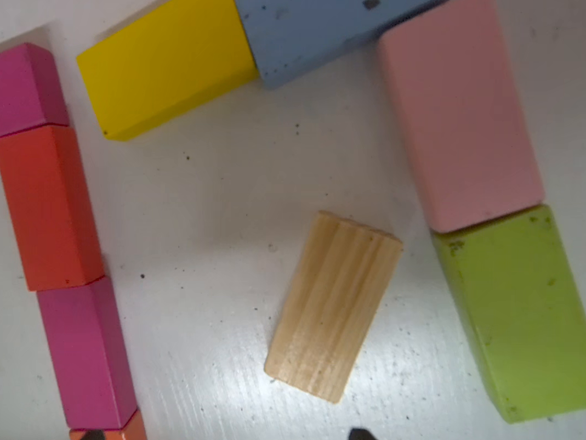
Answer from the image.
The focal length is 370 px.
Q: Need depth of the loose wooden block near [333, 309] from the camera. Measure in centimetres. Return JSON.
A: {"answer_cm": 14}
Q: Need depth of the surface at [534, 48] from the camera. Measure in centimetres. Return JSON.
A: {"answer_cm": 14}
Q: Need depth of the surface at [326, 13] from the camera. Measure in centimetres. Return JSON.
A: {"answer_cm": 13}
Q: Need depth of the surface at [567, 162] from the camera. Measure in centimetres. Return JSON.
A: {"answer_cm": 14}
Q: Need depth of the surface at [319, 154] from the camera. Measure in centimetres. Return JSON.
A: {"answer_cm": 14}
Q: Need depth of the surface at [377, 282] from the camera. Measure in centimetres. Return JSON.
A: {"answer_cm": 14}
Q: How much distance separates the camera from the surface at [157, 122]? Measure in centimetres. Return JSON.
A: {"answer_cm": 14}
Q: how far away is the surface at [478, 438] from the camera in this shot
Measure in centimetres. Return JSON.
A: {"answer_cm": 15}
